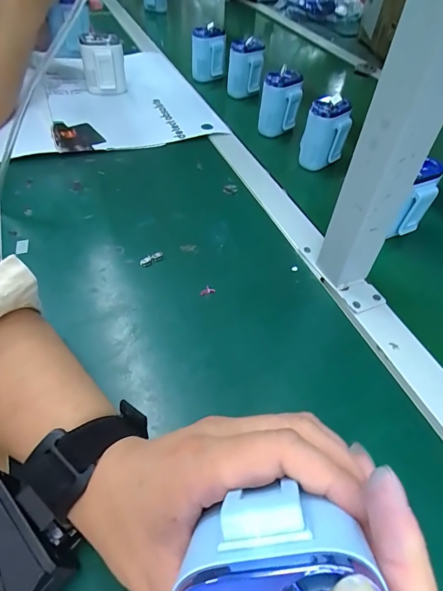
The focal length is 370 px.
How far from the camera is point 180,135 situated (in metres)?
0.593

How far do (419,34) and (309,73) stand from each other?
3.741 feet

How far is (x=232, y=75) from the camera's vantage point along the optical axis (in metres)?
0.660

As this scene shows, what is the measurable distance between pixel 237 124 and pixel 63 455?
710 millimetres

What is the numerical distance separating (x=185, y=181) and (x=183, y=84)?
15.90 inches

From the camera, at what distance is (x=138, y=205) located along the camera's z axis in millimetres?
448

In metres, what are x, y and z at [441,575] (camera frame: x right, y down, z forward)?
(0.133, 0.169, 0.224)

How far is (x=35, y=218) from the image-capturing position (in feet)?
1.383

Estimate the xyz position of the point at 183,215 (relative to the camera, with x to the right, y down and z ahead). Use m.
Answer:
(-0.045, -0.097, 0.447)

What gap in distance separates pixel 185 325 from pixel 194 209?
18.1 cm

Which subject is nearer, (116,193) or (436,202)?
(116,193)

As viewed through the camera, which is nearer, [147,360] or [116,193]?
[147,360]

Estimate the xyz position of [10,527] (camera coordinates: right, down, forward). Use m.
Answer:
(-0.115, 0.126, 0.201)

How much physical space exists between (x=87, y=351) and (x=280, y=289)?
190 mm

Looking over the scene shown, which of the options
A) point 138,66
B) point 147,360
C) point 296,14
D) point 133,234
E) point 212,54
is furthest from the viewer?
point 296,14

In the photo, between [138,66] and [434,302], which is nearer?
[434,302]

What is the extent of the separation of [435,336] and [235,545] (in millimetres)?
699

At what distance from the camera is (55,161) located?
502 millimetres

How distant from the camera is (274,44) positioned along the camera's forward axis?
1222 mm

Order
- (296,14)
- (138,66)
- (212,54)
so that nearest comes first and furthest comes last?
1. (212,54)
2. (138,66)
3. (296,14)

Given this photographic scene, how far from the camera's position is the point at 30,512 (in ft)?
0.651

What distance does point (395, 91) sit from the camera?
9.67 inches

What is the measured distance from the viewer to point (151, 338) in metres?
0.324
